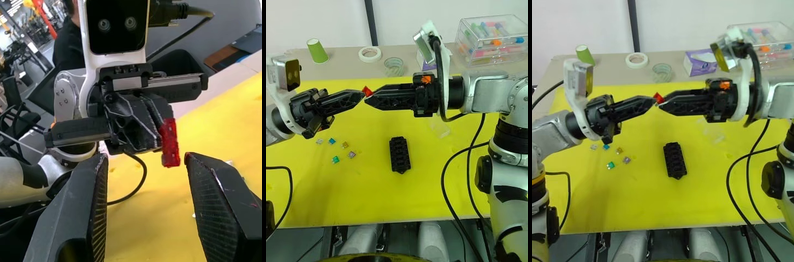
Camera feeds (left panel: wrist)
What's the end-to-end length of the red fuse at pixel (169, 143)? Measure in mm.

About 22 mm, I think.

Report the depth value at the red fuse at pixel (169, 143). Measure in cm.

Its depth is about 11 cm.

